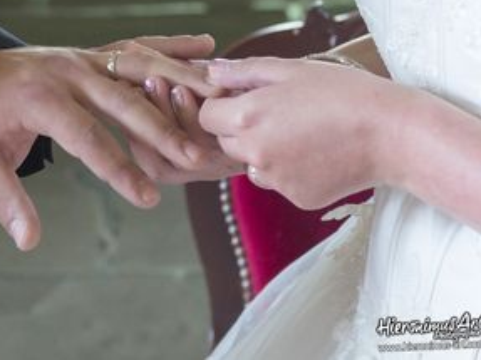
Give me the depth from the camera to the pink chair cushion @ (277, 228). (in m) about 1.65 m
